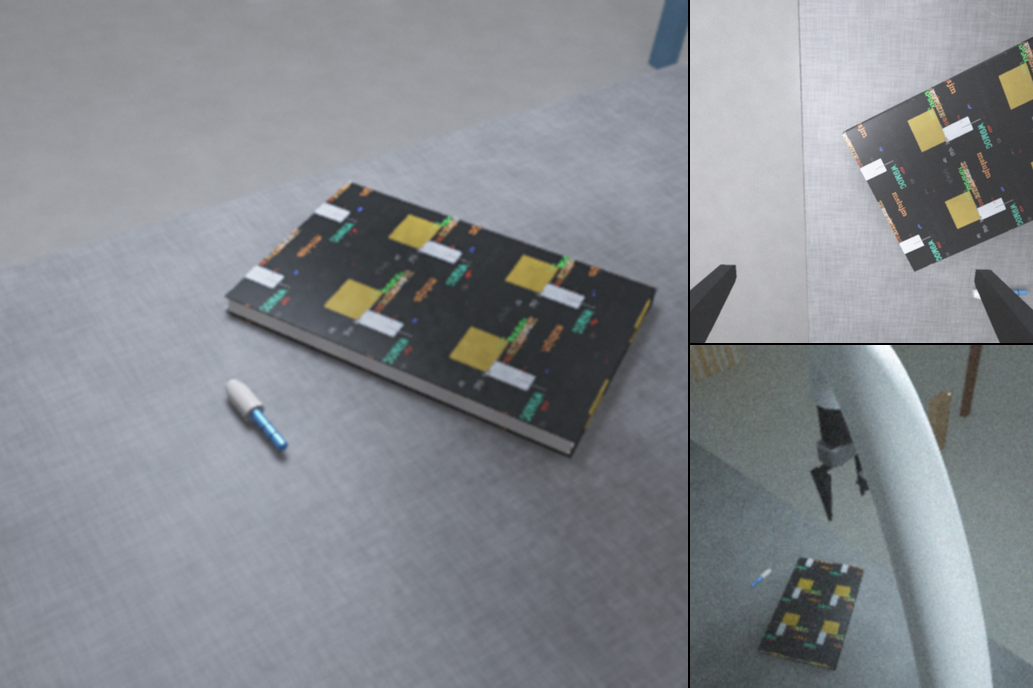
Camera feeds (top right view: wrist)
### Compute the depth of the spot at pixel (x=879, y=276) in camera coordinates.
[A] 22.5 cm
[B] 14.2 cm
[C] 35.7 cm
C

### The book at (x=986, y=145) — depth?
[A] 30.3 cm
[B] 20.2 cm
A

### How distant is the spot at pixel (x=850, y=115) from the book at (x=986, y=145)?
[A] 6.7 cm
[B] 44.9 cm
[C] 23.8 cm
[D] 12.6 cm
D

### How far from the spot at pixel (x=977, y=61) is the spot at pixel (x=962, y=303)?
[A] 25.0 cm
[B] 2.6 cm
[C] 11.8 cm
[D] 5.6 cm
A

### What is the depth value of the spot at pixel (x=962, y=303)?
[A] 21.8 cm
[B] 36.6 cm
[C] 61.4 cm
B

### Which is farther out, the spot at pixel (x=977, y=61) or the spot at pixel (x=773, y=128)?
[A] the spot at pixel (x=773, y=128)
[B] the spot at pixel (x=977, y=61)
A

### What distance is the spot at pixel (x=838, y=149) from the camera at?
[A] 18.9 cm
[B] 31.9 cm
B

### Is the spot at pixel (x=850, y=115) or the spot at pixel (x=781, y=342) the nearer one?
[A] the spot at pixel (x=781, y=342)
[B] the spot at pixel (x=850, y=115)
B

